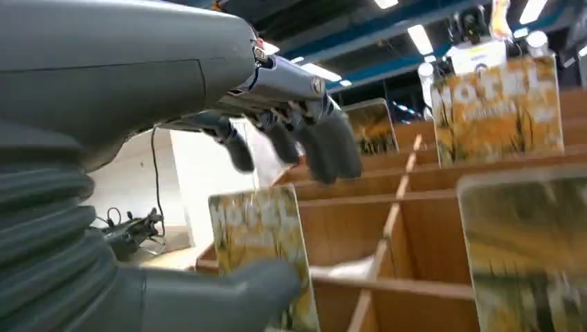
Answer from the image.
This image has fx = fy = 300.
> For this image, determine the depth of the surface at [468, 61]. Give it in feet.
6.3ft.
